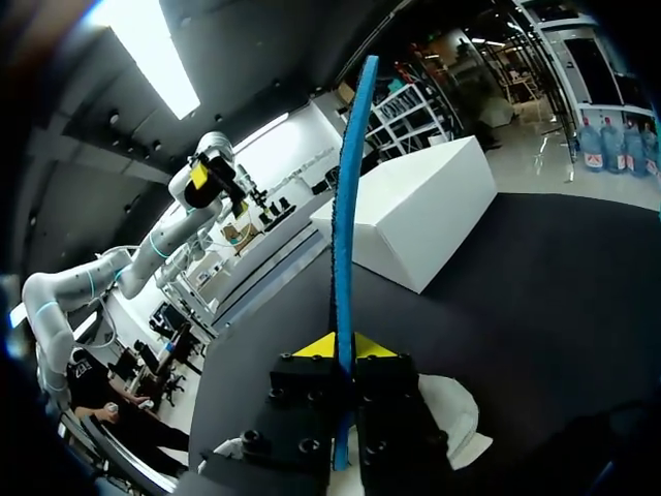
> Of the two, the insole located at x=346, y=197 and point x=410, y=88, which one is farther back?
point x=410, y=88
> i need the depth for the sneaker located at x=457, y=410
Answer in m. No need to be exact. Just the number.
0.10
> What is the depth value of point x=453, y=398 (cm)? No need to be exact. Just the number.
10
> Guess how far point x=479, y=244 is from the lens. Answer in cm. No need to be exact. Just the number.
32
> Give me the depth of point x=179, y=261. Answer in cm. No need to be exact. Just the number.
135
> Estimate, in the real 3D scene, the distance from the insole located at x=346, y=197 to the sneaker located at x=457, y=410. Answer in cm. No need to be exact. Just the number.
14
